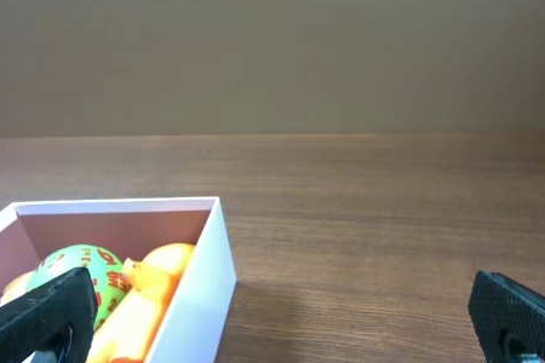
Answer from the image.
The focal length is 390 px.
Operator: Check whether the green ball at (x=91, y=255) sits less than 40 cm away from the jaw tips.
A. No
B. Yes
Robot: B
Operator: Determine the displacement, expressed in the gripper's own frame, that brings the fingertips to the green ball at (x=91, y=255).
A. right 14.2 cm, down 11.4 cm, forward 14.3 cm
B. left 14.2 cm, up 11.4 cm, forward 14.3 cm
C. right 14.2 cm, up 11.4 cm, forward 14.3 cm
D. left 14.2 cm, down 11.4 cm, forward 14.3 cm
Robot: D
